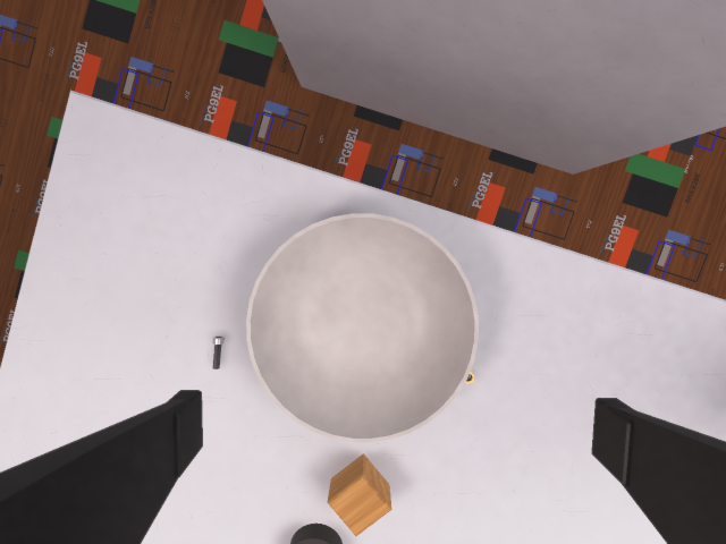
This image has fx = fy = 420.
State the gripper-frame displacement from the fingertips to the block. The block is 1 cm to the left, 15 cm down and 20 cm forward.
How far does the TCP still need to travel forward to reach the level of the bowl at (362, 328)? Something like 23 cm.
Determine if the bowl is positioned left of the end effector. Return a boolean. true
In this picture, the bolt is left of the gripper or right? Should be left.
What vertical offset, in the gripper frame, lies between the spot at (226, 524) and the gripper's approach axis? That's 20 cm down, gripper frame.
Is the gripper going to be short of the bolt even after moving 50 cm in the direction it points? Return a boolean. false
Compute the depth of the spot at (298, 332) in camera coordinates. Approximately 35 cm.
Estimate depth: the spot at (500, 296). 35 cm from the camera.
